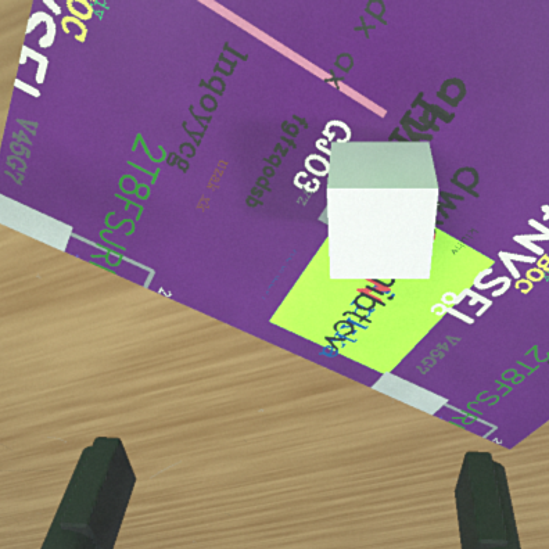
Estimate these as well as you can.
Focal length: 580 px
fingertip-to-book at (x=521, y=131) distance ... 11.1 cm.
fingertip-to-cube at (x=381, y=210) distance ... 6.8 cm.
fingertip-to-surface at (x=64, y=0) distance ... 12.6 cm.
